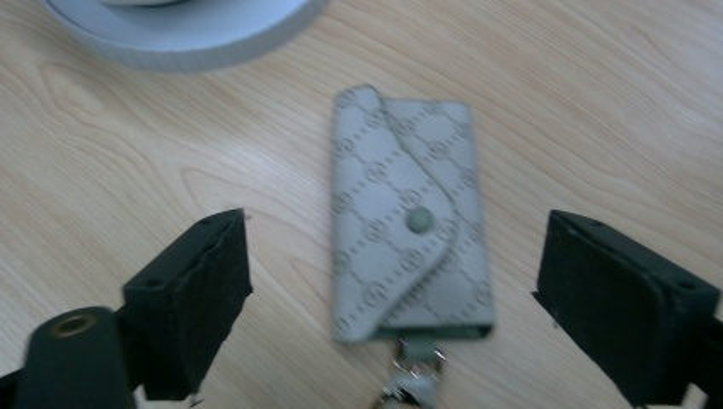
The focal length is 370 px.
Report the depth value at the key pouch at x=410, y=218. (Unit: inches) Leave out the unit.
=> 5.6
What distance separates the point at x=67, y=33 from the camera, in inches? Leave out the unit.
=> 7.6
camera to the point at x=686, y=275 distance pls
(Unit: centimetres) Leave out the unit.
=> 6.4
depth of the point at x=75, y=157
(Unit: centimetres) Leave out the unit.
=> 17.1
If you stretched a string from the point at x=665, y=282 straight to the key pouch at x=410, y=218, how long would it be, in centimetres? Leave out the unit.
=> 8.6
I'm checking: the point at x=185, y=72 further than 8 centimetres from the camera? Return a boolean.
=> True
